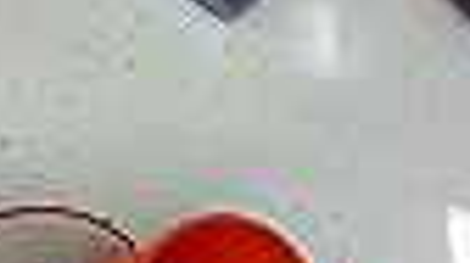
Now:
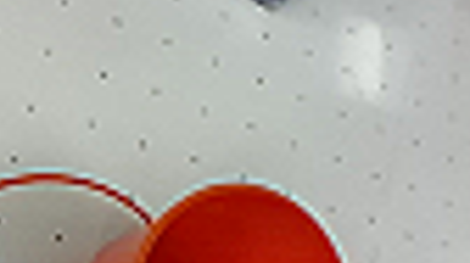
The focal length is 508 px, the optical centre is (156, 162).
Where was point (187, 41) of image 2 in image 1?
[150, 61]
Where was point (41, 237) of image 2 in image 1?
out of view
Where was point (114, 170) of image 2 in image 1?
[90, 196]
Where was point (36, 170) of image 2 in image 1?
[13, 205]
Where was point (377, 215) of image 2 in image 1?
[343, 209]
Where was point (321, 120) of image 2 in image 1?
[284, 125]
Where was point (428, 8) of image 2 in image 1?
[377, 5]
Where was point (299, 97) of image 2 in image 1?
[262, 105]
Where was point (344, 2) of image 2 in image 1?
[297, 7]
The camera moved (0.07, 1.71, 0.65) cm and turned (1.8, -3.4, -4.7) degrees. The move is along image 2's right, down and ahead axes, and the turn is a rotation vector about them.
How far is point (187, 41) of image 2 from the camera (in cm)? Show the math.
In image 1: (150, 61)
Lens distortion: small
Corrected for the turn = (150, 61) rotated by (-1.8, 3.4, 4.7) degrees = (188, 78)
Parallax in y = 78 - 41 = 37 px
Pixels from centre = 78 - 162 = -84 px
Depth = (focal length * move down - pixels from centre * move ahead) / parallax = (508 * 1.71 - (-84) * 0.65) / 37 = (868.68 - (-54.6)) / 37 = 923.28 / 37 = 25.0 cm
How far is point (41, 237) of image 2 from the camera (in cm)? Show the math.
In image 1: out of view, so can't triangulate
Estimated depth: about 20.9 cm
